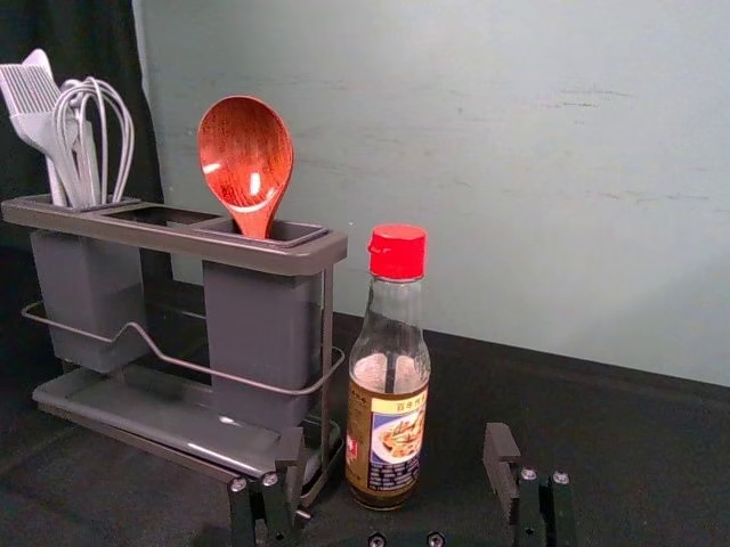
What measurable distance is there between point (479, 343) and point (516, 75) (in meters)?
0.434

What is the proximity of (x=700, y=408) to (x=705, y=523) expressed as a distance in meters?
0.145

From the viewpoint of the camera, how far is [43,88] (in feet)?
0.950

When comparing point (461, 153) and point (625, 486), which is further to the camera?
point (461, 153)

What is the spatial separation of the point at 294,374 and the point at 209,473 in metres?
0.099

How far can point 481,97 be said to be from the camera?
27.67 inches

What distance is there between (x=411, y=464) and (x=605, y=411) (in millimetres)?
219

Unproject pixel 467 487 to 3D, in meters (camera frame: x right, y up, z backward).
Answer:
(0.069, -0.143, -0.299)

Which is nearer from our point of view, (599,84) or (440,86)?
(599,84)

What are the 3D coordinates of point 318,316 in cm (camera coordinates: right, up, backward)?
(-2.6, -2.4, -26.0)

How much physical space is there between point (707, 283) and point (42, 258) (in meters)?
0.831

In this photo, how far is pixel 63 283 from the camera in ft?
1.002

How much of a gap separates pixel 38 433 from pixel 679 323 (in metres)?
0.833

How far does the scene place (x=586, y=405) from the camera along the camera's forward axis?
1.283 ft

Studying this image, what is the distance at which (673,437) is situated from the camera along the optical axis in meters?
0.355

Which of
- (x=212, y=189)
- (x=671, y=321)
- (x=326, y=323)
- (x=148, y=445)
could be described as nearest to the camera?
(x=326, y=323)

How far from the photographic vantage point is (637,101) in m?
0.638

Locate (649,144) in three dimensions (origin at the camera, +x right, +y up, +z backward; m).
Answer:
(0.416, 0.190, -0.648)

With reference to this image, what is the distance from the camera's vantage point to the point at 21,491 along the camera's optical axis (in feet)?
0.901

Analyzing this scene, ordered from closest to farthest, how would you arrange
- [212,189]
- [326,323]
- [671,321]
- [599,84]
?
[326,323] → [212,189] → [599,84] → [671,321]

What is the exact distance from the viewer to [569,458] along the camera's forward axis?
0.328 m

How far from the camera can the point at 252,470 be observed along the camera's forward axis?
0.280m
